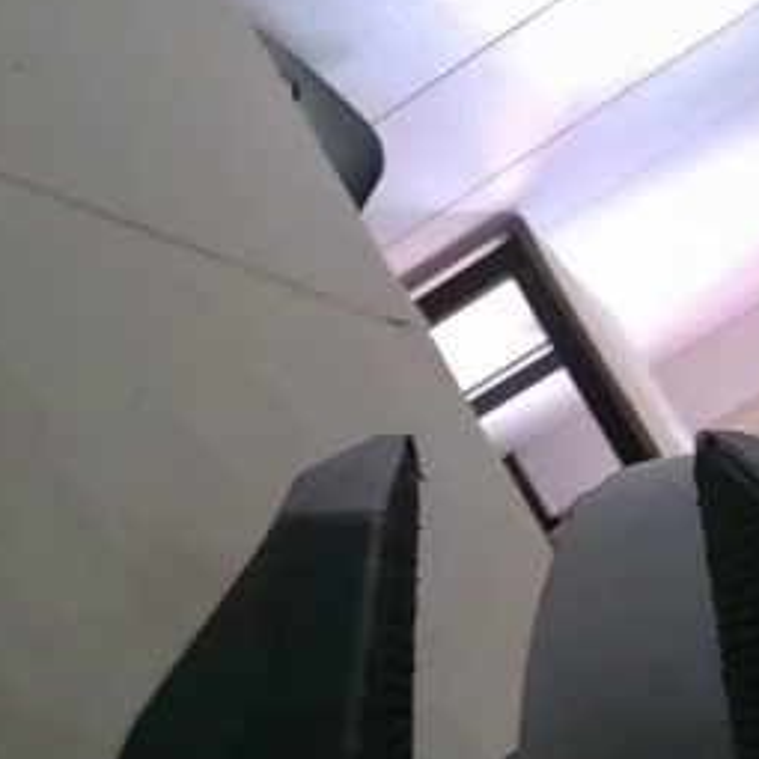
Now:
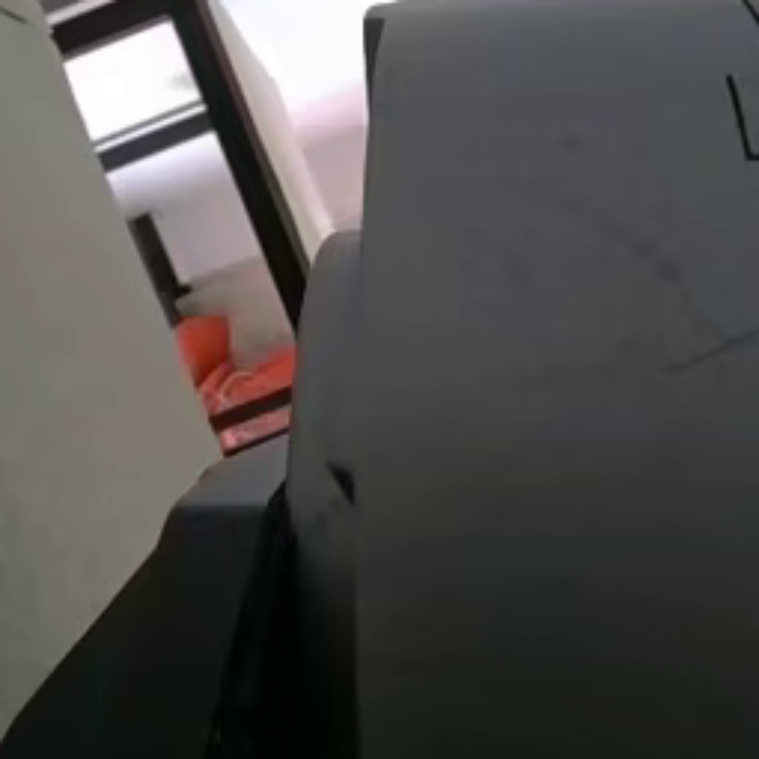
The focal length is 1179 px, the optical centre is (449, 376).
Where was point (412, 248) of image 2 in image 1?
moved
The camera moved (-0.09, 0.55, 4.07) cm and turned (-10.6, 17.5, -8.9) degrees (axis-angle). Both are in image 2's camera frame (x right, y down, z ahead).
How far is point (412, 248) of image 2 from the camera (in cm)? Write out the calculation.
In image 1: it moved, so can't triangulate
Depth ≈ 7.7 cm
